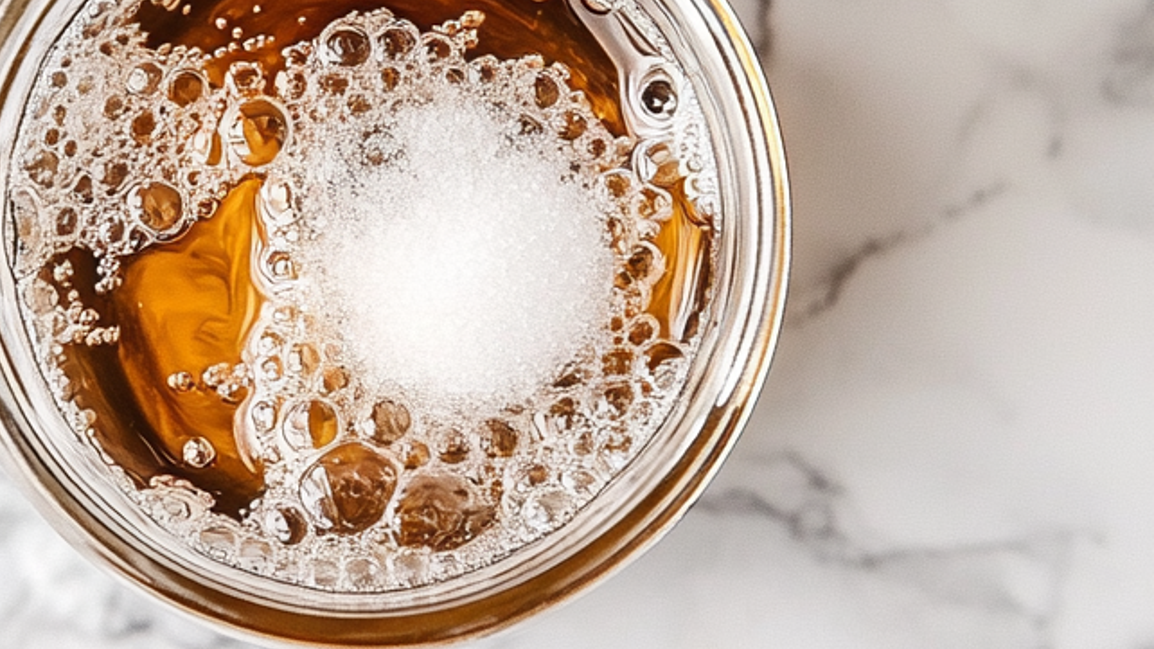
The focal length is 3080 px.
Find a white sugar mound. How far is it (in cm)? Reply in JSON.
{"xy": [459, 257], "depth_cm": 29.1}
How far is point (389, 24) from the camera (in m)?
0.293
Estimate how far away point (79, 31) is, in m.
0.293
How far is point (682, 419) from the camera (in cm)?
28.6
